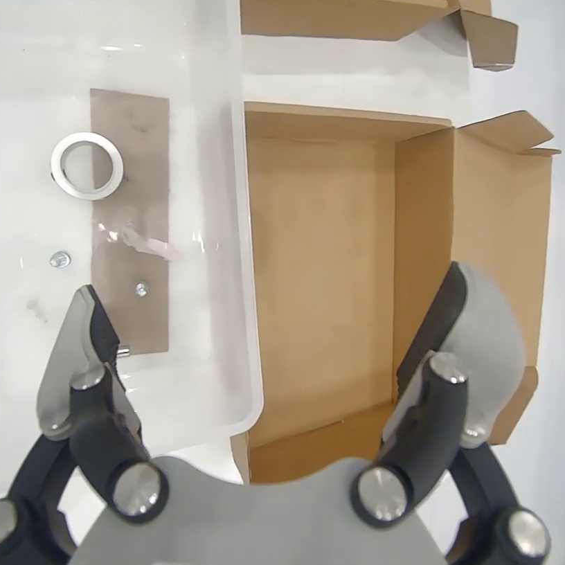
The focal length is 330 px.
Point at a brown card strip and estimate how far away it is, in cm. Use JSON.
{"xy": [132, 122], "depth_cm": 26.5}
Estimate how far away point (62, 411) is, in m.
0.08
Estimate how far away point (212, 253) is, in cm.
29.3
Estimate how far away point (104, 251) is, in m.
0.27
